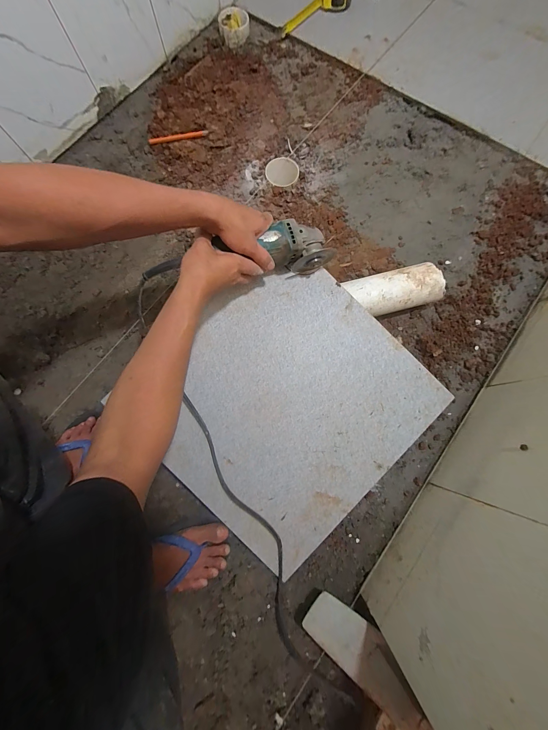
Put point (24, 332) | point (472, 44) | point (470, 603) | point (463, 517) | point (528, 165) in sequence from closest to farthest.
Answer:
point (470, 603) → point (463, 517) → point (24, 332) → point (528, 165) → point (472, 44)

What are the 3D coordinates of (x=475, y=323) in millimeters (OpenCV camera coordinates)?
(481, -98, 654)

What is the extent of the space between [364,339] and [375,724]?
2.082 feet

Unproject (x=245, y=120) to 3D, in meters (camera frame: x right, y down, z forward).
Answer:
(-0.083, -0.711, 0.797)

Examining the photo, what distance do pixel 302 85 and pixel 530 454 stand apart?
42.87 inches

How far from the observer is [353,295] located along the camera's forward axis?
56.2cm

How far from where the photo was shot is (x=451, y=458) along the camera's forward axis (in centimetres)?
55.1

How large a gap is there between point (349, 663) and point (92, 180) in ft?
2.603

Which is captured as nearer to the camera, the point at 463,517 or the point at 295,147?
the point at 463,517

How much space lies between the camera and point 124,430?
311 millimetres

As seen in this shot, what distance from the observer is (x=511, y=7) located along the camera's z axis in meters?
0.843

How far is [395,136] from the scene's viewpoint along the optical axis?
2.555 feet

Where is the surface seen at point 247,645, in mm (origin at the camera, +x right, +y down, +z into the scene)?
(-48, 516, 505)

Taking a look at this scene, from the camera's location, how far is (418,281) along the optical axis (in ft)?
1.881

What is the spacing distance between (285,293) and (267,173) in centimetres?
40.8

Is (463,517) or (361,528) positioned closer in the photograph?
(463,517)

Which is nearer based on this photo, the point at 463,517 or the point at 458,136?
the point at 463,517

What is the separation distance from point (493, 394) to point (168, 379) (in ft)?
2.070

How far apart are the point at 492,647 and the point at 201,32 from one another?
1505mm

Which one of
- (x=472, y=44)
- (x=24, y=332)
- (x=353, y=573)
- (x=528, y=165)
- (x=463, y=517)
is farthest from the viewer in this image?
(x=472, y=44)

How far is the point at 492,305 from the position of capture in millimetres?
666

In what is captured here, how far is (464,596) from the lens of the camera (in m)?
0.355

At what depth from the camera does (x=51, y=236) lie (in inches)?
11.65
